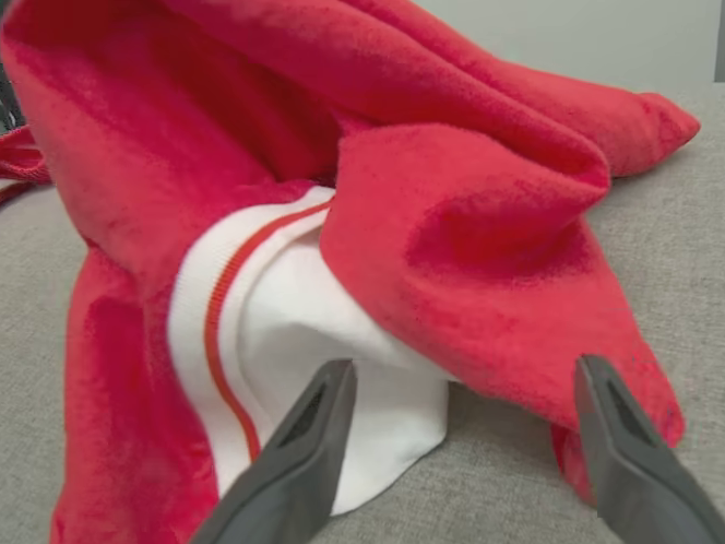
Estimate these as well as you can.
Distance of the surface at (78, 74) from the lens? Tell me briefly.
The camera is separated from the surface at (78, 74) by 156 millimetres.

How far is the surface at (258, 314) from me, looking through this camera? Tell me briefly.
The range from the camera to the surface at (258, 314) is 129 millimetres.

What's the z-distance of the surface at (336, 0) from the camera? Tell me briefly.
In this image, the depth of the surface at (336, 0) is roughly 141 millimetres.

